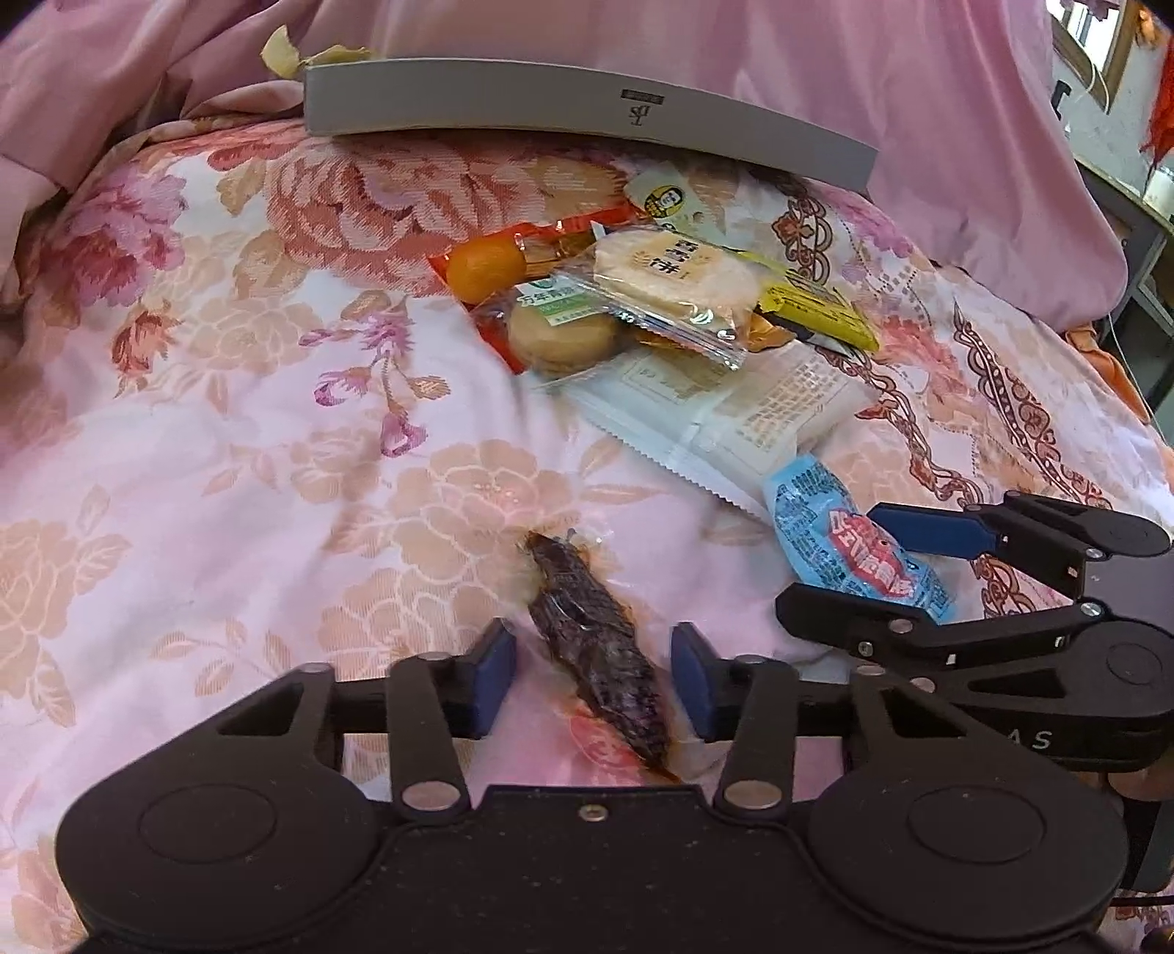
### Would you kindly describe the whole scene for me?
A pale pink cloth with a flower pattern is spread out, with a pile of packaged snacks and a dark, wrinkled item lying on it. A long grey box sits behind them, in front of plain pink fabric. Black gripper jaws fill the bottom of the view, and another black gripper reaches in from the right beside a blue packet.

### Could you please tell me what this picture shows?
It shows several wrapped snacks on a floral cloth, with a black gripper reaching towards a dark, wrinkled item in the foreground.

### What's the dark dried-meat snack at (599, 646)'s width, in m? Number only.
0.021

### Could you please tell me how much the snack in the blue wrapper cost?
I'm sorry, but I can't tell its price from the photo.

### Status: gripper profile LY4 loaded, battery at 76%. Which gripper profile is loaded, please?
The loaded gripper profile is LY4.

